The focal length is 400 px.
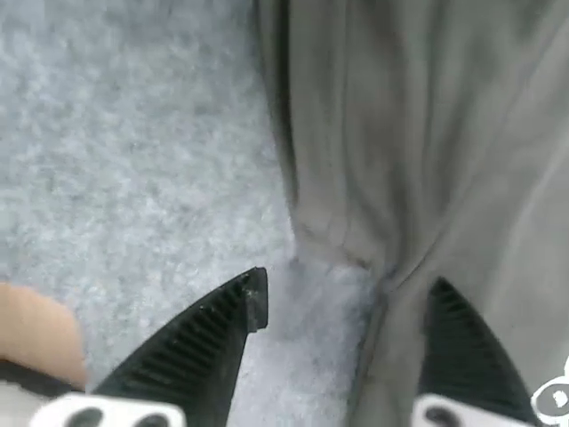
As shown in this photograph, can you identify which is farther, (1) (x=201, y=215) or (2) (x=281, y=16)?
(1) (x=201, y=215)

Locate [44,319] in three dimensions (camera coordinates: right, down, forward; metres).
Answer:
(-0.095, 0.041, 0.154)

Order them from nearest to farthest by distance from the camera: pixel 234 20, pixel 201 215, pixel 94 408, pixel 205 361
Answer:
pixel 94 408, pixel 205 361, pixel 234 20, pixel 201 215

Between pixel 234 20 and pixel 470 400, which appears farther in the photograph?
pixel 234 20

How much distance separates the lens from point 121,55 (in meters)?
0.12

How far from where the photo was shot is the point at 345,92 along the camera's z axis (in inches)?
5.08

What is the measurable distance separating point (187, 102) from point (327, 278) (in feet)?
0.27

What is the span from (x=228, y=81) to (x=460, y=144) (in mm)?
76

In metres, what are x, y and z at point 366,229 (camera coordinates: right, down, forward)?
(0.027, 0.005, 0.144)

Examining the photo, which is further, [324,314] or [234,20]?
[324,314]

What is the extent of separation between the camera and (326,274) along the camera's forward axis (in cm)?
15.3

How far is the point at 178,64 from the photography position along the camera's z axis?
123 mm

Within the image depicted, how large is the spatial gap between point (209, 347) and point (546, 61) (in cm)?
13.0

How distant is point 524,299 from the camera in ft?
0.47

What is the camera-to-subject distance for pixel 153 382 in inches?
3.28

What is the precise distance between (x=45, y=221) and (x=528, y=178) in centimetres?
16.3

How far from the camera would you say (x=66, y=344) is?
6.22 inches

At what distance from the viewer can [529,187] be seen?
0.431 feet

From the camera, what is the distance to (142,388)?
3.20 inches

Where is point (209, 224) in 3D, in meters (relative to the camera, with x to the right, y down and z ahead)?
(-0.030, 0.004, 0.143)

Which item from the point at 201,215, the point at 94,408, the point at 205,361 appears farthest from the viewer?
the point at 201,215

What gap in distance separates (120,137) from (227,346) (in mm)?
76

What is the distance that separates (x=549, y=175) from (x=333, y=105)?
74mm
